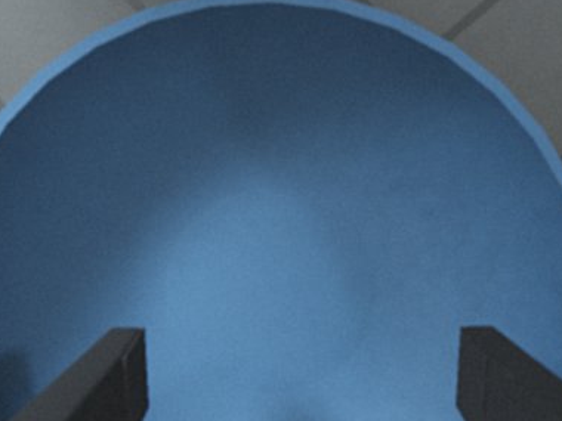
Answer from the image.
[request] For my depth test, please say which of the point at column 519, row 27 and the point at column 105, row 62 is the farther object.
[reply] Farther: the point at column 519, row 27
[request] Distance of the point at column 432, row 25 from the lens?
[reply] Looks like 0.177 meters.
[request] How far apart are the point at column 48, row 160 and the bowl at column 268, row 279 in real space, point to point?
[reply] I get 0.076 meters.
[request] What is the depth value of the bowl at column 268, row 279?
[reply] 0.186 meters.
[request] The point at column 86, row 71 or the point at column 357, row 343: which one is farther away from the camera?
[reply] It's the point at column 357, row 343.
